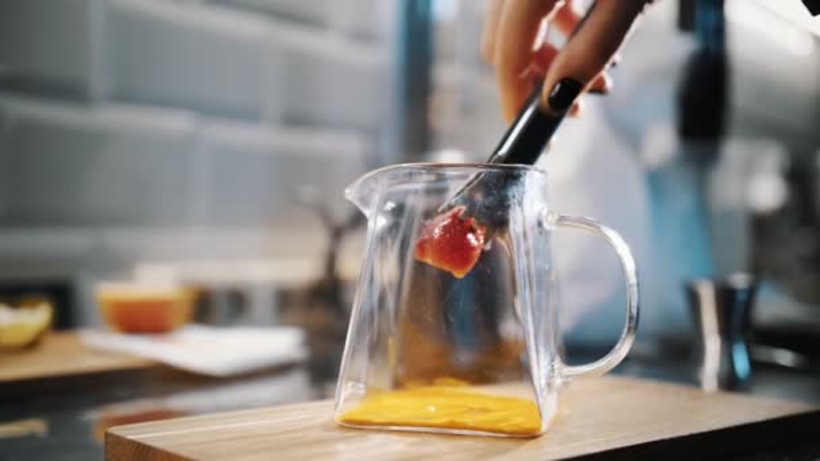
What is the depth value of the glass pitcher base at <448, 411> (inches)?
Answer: Roughly 21.9 inches
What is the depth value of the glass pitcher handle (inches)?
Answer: Roughly 21.9 inches
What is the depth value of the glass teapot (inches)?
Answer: Roughly 22.2 inches
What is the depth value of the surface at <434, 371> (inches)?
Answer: Roughly 22.9 inches
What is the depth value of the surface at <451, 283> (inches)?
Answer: Roughly 22.4 inches
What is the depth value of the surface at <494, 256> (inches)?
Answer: Roughly 22.4 inches
